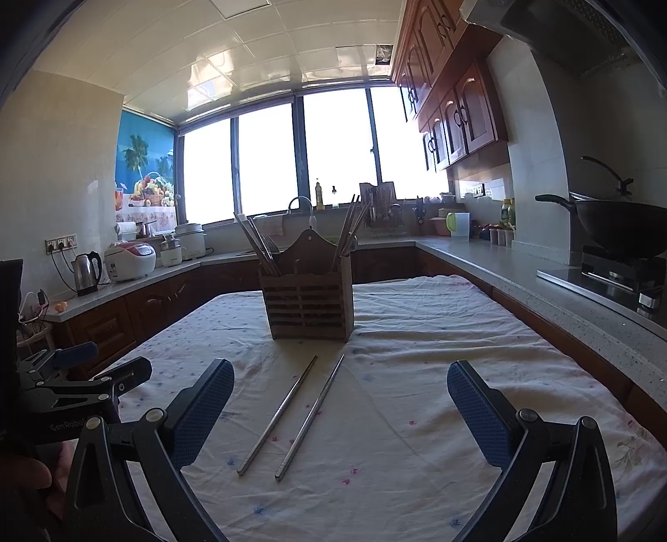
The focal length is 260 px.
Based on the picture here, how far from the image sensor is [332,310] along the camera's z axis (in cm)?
41.1

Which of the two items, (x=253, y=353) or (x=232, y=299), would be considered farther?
(x=232, y=299)

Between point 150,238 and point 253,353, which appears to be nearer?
point 253,353

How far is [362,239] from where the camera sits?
183.9 cm

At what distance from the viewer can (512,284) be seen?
0.448 metres

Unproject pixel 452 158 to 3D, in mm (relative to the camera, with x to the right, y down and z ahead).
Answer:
(676, -759, 1280)

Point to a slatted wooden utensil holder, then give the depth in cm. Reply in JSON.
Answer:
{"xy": [311, 302], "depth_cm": 41.7}

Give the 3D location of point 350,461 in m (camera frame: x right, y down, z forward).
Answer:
(0.010, 0.150, 0.183)

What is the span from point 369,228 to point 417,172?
0.750 meters

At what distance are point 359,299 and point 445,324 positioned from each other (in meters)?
0.248

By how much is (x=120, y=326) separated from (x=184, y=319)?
0.684 metres

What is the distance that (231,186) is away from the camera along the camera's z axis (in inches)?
86.26

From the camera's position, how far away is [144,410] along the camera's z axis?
9.10 inches

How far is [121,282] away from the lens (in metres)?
1.096

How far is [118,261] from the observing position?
1.030 meters

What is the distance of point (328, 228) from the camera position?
6.572 feet

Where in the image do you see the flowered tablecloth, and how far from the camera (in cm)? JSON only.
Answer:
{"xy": [416, 375], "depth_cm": 29.9}

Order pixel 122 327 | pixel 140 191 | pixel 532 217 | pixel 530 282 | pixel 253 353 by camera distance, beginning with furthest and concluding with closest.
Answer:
pixel 140 191
pixel 122 327
pixel 532 217
pixel 530 282
pixel 253 353

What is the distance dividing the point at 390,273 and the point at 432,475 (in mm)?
1399
